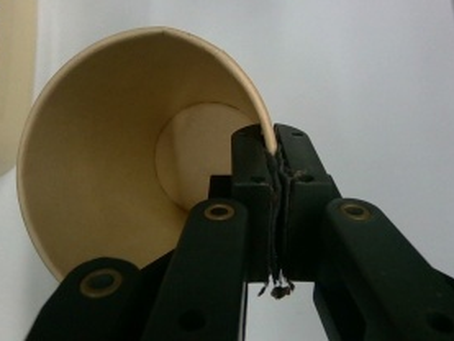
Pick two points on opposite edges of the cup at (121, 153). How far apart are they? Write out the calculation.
Physical span ≈ 7.5 cm
Opposite edges: (31, 238), (227, 54)
Span in the image = √((227 - 31)² + (238 - 54)²) = 269 px
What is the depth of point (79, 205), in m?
0.130
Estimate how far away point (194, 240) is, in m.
0.066
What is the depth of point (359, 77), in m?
0.208
